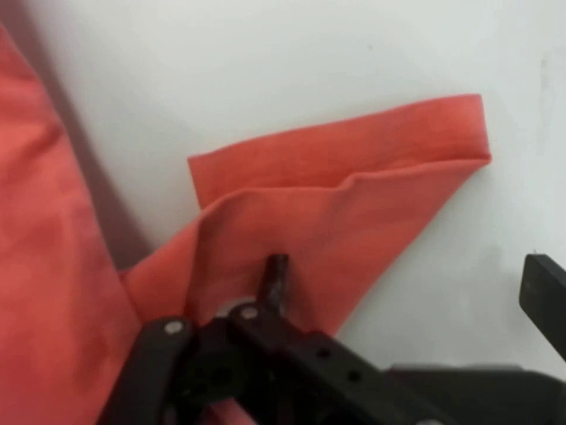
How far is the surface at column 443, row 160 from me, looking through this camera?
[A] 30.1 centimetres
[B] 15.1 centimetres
[B] 15.1 centimetres
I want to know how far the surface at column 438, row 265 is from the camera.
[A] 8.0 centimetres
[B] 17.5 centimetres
[B] 17.5 centimetres
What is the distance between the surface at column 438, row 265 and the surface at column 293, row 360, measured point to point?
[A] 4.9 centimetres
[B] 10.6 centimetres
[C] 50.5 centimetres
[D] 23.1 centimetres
[B] 10.6 centimetres
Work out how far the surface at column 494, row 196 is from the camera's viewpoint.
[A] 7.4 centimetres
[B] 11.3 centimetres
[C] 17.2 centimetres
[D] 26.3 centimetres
[C] 17.2 centimetres
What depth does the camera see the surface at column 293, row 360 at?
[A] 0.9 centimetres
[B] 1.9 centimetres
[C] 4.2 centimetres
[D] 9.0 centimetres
[D] 9.0 centimetres
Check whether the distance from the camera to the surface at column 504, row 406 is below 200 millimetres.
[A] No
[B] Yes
[B] Yes
